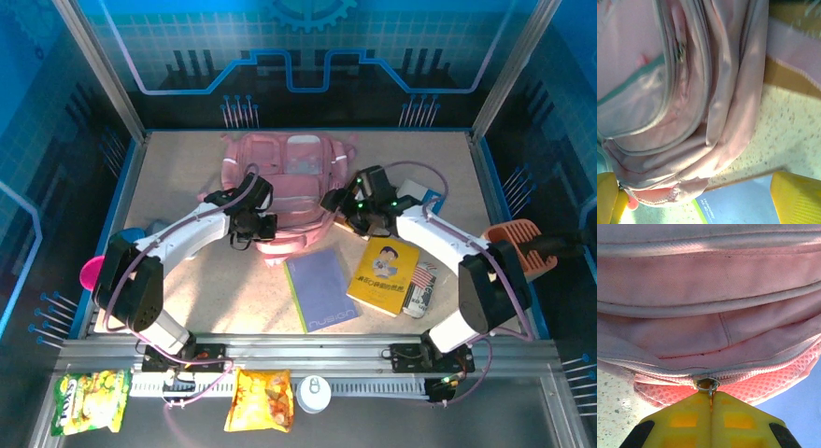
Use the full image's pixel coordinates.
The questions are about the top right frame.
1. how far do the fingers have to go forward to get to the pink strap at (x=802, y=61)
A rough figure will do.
About 0.07 meters along the axis.
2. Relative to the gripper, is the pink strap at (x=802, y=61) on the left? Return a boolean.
False
